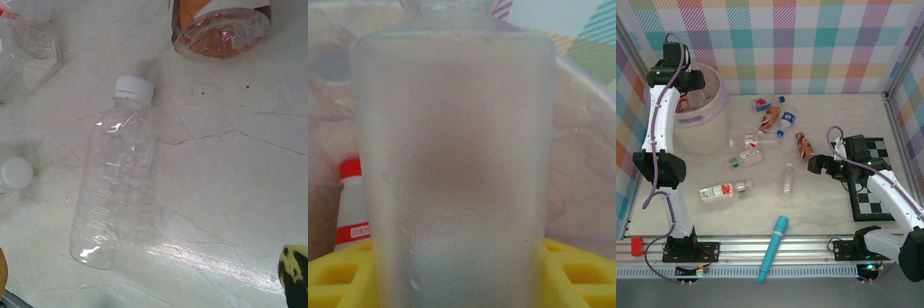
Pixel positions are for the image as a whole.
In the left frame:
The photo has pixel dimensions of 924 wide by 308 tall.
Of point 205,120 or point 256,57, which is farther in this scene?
point 205,120

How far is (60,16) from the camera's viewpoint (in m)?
0.31

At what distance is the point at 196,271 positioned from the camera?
0.746ft

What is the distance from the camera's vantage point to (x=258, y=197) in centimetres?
19.9

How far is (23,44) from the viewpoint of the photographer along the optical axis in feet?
0.87

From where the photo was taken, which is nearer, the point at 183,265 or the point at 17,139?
the point at 183,265

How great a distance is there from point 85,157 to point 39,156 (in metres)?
0.09

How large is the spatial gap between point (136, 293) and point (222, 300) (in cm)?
8.7

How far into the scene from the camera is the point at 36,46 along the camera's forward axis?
280mm

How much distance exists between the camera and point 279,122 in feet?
0.62

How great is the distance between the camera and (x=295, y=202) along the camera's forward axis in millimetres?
186

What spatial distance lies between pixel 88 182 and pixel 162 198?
7.1 cm

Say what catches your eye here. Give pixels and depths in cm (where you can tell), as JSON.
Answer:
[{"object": "table", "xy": [253, 183], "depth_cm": 20.1}, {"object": "clear bottle", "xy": [113, 183]}]

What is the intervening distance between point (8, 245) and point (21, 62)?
272 millimetres

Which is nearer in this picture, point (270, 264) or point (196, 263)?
point (270, 264)

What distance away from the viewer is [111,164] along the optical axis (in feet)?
0.85

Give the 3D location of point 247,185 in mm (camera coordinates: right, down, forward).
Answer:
(67, 23, 203)

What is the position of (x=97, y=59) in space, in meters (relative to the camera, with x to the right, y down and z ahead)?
(-0.058, -0.097, 0.279)
